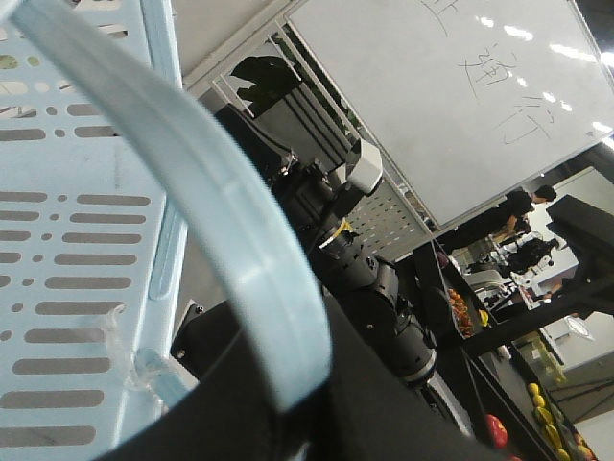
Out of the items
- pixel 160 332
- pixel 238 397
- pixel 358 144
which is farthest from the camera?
pixel 358 144

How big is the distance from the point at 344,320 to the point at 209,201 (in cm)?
4.5

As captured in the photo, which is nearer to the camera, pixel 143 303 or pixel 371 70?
pixel 143 303

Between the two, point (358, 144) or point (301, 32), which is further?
point (301, 32)

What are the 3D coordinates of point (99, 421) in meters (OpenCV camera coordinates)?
(-0.086, 0.092, 0.210)

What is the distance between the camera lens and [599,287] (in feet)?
4.069

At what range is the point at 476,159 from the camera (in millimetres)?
1944

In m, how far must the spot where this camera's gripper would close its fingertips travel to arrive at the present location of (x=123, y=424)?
0.135

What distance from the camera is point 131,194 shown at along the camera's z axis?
11.77 inches

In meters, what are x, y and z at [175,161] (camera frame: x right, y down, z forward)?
(-0.019, -0.008, 0.075)

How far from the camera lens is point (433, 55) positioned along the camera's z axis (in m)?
1.778

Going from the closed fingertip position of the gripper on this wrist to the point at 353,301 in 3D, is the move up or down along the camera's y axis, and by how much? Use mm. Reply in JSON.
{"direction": "down", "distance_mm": 53}

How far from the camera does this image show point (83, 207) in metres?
0.289

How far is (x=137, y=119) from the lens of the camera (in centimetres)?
7.7

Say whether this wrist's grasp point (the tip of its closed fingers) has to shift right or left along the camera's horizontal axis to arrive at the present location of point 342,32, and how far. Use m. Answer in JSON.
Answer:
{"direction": "right", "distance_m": 0.173}

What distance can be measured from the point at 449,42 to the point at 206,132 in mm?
1874

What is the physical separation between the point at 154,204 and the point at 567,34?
6.113ft

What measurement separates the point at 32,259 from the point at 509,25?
1.840 meters

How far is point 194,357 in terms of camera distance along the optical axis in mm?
479

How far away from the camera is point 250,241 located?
0.075m

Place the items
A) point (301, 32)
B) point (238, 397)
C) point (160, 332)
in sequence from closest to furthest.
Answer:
point (238, 397) → point (160, 332) → point (301, 32)

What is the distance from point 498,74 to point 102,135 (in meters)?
1.781

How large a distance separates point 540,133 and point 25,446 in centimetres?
202.0

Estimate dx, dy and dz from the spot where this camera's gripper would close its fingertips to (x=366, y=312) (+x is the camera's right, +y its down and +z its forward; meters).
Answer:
(0.065, 0.064, 0.320)

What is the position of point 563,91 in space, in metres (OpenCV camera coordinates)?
(1.002, -0.449, 1.783)

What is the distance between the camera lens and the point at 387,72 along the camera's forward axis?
5.981 ft
